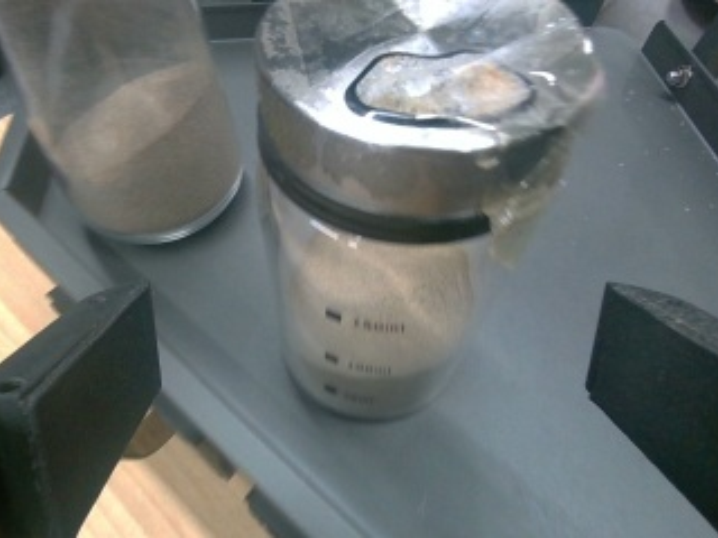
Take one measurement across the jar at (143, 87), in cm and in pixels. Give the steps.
Physical span ~ 6.0 cm
Edge pixels: (35, 138), (210, 57)
Span in the image = sqrt((210 - 35)**2 + (138 - 57)**2) = 193 px
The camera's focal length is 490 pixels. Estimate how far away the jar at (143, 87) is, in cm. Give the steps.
Distance from the camera = focal length * physical span / span in the image = 490 * 6.0 / 193 = 15.2 cm
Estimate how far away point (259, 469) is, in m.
0.121
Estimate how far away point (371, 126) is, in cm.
6.8
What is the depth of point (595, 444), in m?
0.141
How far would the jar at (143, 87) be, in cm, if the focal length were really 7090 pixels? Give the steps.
Distance from the camera = focal length * physical span / span in the image = 7090 * 6.0 / 193 = 220.4 cm
